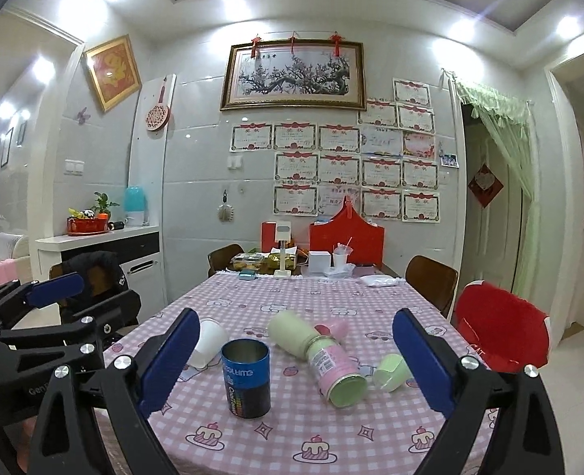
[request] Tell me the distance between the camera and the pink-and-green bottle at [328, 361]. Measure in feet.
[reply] ~1.2 feet
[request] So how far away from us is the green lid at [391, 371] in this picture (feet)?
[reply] ~1.1 feet
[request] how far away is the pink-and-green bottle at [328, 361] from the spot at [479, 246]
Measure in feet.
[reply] ~7.9 feet
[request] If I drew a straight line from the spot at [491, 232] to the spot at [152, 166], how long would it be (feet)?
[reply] ~9.7 feet
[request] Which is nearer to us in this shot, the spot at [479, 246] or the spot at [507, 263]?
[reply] the spot at [507, 263]
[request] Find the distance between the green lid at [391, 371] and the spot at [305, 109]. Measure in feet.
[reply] ~5.1 feet
